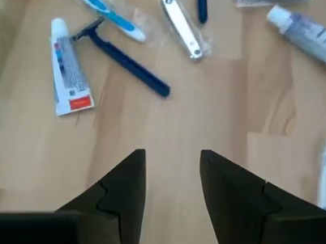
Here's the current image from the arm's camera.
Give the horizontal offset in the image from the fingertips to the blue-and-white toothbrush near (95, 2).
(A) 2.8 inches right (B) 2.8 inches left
B
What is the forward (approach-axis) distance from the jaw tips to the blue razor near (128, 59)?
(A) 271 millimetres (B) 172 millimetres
B
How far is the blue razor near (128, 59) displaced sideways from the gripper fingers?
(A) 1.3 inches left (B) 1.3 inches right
A
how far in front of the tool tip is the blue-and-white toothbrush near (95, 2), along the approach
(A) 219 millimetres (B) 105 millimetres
A
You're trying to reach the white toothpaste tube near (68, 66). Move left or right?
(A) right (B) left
B
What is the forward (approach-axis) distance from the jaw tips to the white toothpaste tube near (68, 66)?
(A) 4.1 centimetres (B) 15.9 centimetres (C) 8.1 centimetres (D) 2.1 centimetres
B
